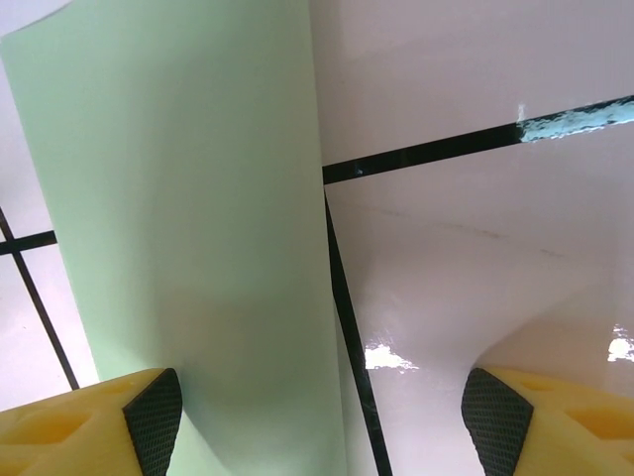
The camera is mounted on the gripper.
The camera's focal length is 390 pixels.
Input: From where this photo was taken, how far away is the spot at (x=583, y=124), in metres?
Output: Around 0.070 m.
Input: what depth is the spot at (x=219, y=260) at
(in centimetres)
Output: Around 9.9 cm.
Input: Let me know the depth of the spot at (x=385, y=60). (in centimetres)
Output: Around 7.6 cm.
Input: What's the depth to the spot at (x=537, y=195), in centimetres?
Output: Around 7.6 cm.
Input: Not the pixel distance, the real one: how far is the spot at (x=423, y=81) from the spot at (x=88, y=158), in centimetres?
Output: Around 8.5 cm.
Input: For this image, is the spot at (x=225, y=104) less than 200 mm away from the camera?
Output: Yes.
